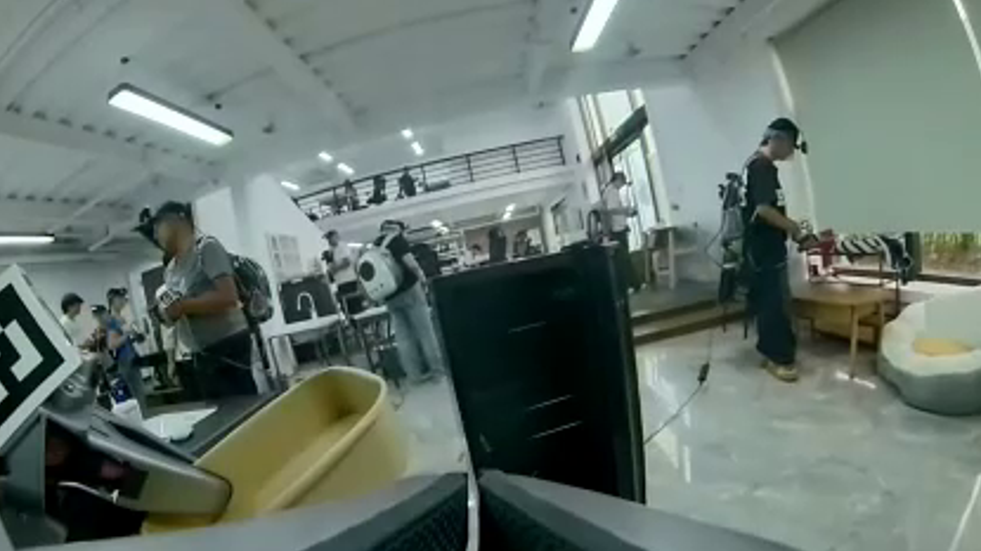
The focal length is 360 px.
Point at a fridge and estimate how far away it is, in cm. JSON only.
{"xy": [544, 358], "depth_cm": 88.0}
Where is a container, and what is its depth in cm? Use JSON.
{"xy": [280, 433], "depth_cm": 23.5}
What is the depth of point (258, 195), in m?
3.847
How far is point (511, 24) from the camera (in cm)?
247.5
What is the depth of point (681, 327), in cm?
318.3
